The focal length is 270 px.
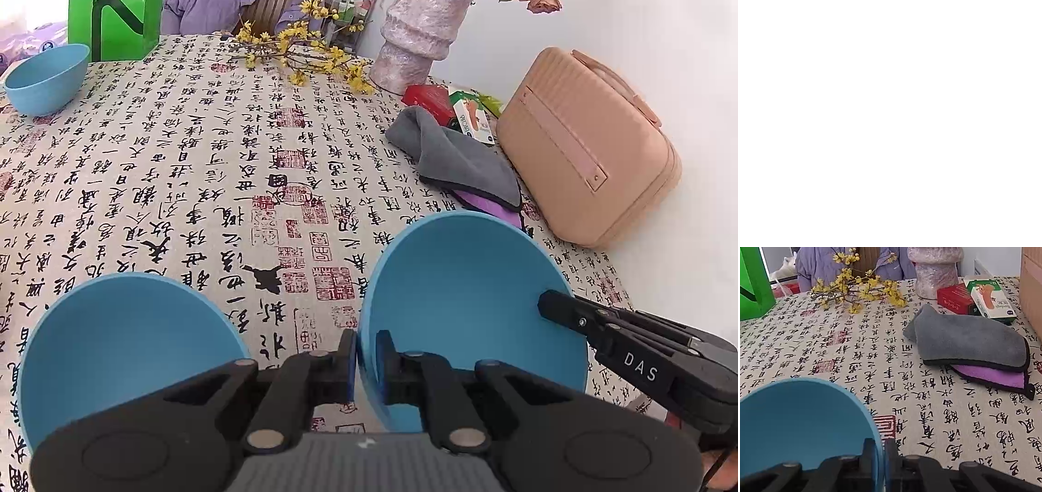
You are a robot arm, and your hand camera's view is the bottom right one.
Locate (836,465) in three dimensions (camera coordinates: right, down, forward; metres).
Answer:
(-0.020, 0.034, 0.090)

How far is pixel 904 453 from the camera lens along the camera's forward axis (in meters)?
0.30

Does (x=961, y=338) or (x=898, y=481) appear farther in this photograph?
(x=961, y=338)

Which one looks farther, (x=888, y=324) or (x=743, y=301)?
(x=743, y=301)

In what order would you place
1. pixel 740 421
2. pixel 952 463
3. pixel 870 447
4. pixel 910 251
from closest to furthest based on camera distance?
pixel 870 447 → pixel 740 421 → pixel 952 463 → pixel 910 251

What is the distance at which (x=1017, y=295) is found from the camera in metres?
0.62

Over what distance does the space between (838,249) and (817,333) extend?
84.4cm

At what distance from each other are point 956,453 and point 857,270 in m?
1.15

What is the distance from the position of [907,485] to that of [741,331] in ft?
2.34

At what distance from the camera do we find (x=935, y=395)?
36.7 cm

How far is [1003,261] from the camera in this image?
1.05 metres

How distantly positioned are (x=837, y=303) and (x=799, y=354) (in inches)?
9.39

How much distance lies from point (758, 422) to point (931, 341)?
0.28 meters

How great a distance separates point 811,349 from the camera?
50.8 cm

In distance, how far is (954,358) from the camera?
0.38 m

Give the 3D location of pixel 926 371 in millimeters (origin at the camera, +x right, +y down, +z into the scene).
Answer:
(55, 3, 409)

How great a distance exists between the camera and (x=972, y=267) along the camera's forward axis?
1621mm

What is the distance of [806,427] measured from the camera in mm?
186

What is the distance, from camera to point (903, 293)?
678 mm

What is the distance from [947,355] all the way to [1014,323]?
0.22m

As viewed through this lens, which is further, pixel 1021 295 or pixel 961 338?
pixel 1021 295

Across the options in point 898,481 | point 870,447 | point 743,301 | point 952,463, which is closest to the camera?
point 898,481

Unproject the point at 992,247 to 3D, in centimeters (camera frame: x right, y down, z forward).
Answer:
(51.4, -62.1, 117.7)
